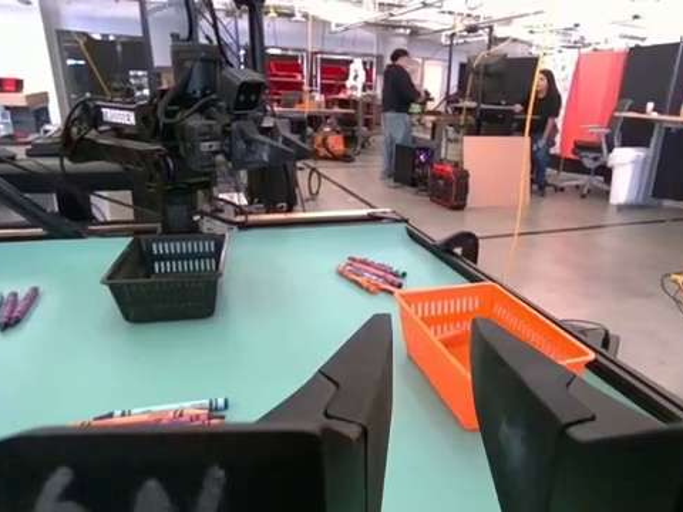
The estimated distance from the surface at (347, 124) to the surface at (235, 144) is 12.7 ft.
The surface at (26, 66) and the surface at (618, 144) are 14.7 ft apart.
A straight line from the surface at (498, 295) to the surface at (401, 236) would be 1.1 ft long.
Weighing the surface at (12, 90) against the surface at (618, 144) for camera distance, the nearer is the surface at (12, 90).
